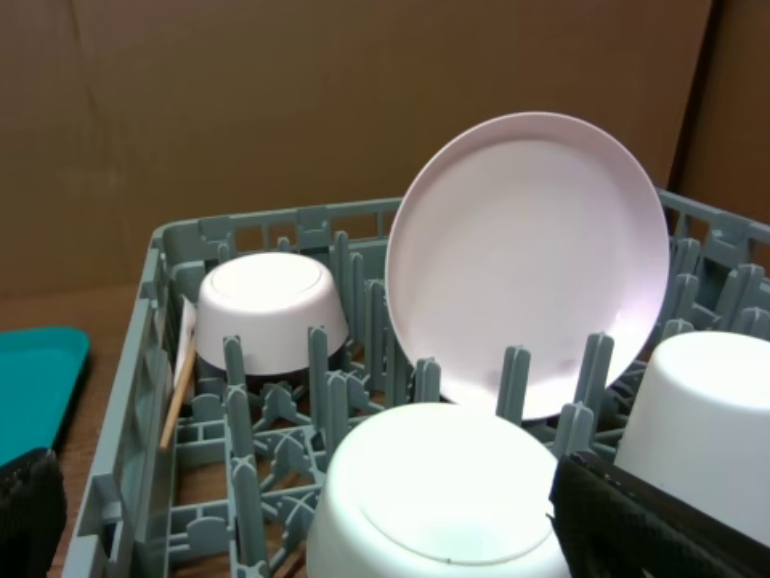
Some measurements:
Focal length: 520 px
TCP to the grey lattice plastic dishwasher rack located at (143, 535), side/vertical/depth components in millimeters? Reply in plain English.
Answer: Looks like 74 mm left, 125 mm down and 91 mm forward.
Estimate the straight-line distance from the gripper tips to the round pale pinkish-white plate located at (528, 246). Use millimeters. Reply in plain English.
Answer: Close to 275 mm.
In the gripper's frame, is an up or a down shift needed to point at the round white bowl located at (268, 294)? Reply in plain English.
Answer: To aim directly at the round white bowl located at (268, 294), the end effector must shift, in its own frame, down.
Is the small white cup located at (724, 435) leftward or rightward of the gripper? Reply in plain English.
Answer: Right, that's it.
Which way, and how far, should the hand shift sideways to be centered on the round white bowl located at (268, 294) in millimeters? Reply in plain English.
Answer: Should be 28 mm left.
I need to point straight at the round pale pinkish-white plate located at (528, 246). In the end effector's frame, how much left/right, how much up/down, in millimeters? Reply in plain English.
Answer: The sideways and vertical offset from the gripper's axis to the round pale pinkish-white plate located at (528, 246) is 136 mm right and 41 mm down.
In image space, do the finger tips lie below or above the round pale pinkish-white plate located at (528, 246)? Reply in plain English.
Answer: In the picture, the finger tips are below the round pale pinkish-white plate located at (528, 246).
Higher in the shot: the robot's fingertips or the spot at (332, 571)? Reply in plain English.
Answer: In the shot, the robot's fingertips appear higher than the spot at (332, 571).
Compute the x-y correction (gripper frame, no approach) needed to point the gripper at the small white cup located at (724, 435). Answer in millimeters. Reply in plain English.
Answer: In the gripper frame, pointing the fingers straight at the small white cup located at (724, 435) calls for a shift of 162 mm right and 66 mm down.
